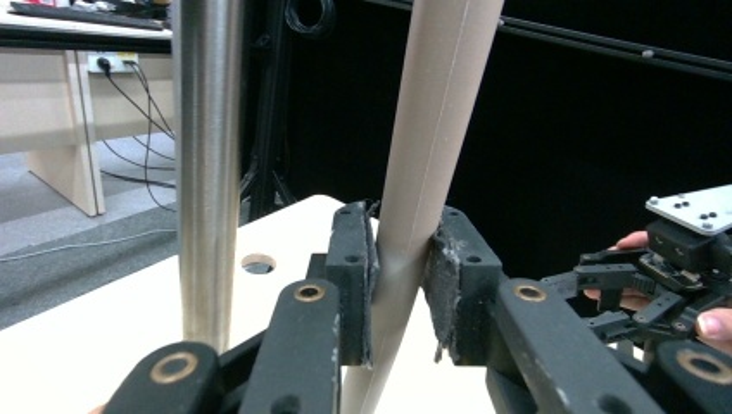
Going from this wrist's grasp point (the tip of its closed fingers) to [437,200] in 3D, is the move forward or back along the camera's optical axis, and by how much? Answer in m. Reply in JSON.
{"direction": "back", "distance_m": 0.028}

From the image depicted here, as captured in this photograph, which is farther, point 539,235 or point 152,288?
point 539,235

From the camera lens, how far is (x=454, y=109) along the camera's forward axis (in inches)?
2.91

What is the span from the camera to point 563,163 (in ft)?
3.150

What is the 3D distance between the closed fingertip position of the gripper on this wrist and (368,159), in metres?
1.186

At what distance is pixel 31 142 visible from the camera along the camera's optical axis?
1180 mm

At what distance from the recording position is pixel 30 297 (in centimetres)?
107.0

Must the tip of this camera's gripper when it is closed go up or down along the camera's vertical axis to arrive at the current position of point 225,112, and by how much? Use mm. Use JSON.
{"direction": "up", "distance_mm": 33}

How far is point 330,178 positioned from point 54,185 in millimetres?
1128

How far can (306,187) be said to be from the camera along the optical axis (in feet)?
4.879

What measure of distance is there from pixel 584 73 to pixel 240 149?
3.250ft

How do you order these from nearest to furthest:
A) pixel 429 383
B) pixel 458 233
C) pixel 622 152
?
pixel 458 233, pixel 429 383, pixel 622 152

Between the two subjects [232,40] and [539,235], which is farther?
[539,235]

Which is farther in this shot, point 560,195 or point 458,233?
point 560,195

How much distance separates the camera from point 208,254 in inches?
4.67

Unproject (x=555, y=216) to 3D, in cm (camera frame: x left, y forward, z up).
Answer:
(-51.0, 100.9, -2.5)

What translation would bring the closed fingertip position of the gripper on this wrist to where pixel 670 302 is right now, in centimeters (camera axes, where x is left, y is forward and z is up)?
(-22.2, 16.9, -6.5)

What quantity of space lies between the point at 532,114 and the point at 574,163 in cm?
16.1

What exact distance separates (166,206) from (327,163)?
73.8 centimetres

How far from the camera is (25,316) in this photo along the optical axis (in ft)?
3.331

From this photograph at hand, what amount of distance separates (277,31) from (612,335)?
4.190 ft

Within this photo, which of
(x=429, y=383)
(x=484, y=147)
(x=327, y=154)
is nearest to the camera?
(x=429, y=383)

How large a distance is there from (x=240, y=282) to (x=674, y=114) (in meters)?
0.944

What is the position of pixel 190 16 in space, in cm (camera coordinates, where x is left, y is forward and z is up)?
(4.1, 8.7, 4.5)

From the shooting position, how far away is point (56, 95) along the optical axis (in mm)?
1178

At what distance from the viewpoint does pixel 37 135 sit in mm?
1182

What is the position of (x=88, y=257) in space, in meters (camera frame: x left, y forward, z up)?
(0.934, 1.251, -0.170)
